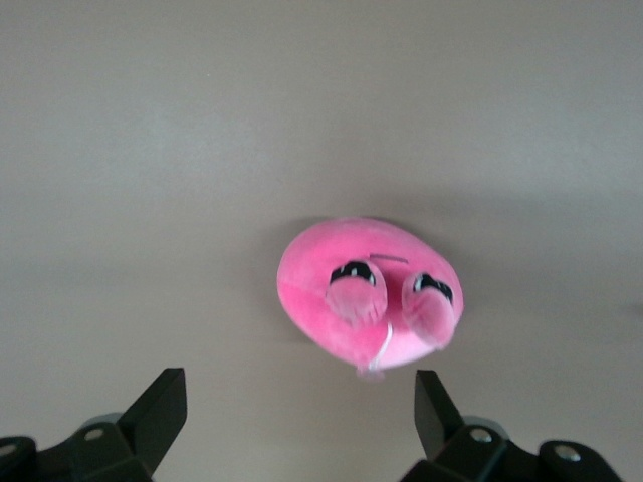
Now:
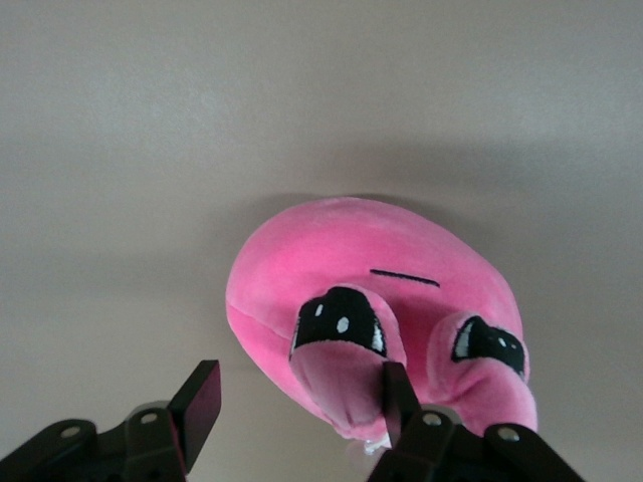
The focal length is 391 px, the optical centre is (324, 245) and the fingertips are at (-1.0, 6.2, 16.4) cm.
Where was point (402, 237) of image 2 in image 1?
[387, 237]
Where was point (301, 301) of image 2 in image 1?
[331, 271]
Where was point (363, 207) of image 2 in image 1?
[363, 222]
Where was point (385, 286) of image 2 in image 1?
[378, 263]
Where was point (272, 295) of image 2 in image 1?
[313, 272]
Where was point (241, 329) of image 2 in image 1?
[290, 298]
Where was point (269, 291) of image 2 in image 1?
[311, 270]
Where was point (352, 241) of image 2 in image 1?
[358, 239]
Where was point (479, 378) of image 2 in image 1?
[425, 295]
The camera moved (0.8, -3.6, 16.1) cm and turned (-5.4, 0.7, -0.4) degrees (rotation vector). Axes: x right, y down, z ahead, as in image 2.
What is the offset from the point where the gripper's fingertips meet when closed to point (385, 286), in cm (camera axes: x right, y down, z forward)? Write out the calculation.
In image 1: (378, 263)
Lens distortion: small
Corrected for the turn = (378, 263) rotated by (5.4, -0.7, 0.4) degrees = (373, 226)
Disparity in y = 226 - 286 = -60 px
Pixels from centre = 226 - 245 = -19 px
Depth = (focal length × move down - pixels from centre × move ahead) / disparity = (391 × (-3.6) - (-19) × 16.1) / (-60) = (-1407.6 - (-305.9)) / (-60) = -1101.7 / (-60) = 18.4 cm
Right of the camera = (x - centre x) × depth / focal length = (385 - 324) × 18.4 / 391 = 2.9 cm
Down from the camera = (y - centre y) × depth / focal length = (286 - 245) × 18.4 / 391 = 1.9 cm
Offset = (right, down, depth) - fingertips = (2.9, 1.9, 18.4) - (-1.0, 6.2, 16.4) = (3.9, -4.3, 2.0) cm
Is that point where the fingertips would close? no
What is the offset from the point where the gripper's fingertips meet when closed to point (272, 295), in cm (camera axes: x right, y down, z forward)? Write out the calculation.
In image 1: (313, 272)
Lens distortion: small
Corrected for the turn = (313, 272) rotated by (5.4, -0.7, 0.4) degrees = (308, 235)
Disparity in y = 235 - 295 = -60 px
Pixels from centre = 235 - 245 = -10 px
Depth = (focal length × move down - pixels from centre × move ahead) / disparity = (391 × (-3.6) - (-10) × 16.1) / (-60) = (-1407.6 - (-161)) / (-60) = -1246.6 / (-60) = 20.8 cm
Right of the camera = (x - centre x) × depth / focal length = (272 - 324) × 20.8 / 391 = -2.8 cm
Down from the camera = (y - centre y) × depth / focal length = (295 - 245) × 20.8 / 391 = 2.7 cm
Offset = (right, down, depth) - fingertips = (-2.8, 2.7, 20.8) - (-1.0, 6.2, 16.4) = (-1.8, -3.5, 4.4) cm
Is that point where the fingertips would close? no
